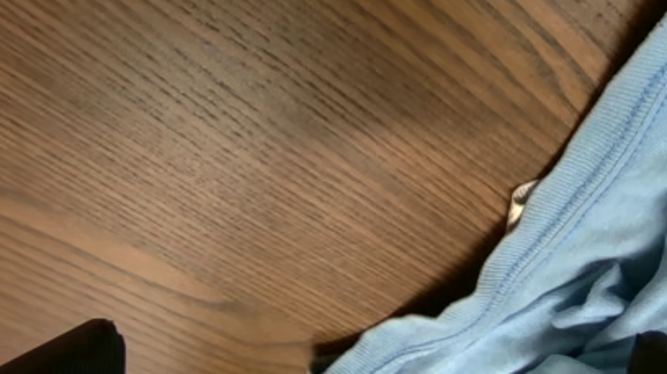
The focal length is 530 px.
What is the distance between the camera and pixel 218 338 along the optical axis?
0.785 ft

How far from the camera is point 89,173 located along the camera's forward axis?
7.55 inches

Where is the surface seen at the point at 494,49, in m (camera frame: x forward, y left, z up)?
(0.150, -0.047, 0.040)

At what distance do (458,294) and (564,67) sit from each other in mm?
100

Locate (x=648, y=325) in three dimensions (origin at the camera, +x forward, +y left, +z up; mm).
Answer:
(184, -114, -50)

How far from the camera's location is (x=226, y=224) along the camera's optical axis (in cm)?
20.0

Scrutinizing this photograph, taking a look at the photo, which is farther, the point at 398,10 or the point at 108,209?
the point at 108,209

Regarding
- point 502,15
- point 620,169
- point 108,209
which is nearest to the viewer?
point 502,15

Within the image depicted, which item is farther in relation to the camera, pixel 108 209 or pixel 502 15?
pixel 108 209

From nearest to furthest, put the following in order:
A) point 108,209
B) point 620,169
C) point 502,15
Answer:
point 502,15 < point 620,169 < point 108,209

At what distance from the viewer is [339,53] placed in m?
0.156

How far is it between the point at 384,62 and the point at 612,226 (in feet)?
0.326

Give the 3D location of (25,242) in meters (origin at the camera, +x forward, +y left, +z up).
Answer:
(0.215, 0.118, -0.021)

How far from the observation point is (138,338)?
0.802 feet

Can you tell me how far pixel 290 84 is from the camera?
0.163m

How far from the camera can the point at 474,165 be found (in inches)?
6.86

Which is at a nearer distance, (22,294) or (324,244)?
(324,244)

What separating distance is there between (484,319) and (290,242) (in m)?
0.084

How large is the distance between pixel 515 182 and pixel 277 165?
0.081 meters

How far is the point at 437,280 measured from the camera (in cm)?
20.7

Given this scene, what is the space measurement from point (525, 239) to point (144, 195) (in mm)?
137

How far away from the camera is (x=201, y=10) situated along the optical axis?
152mm
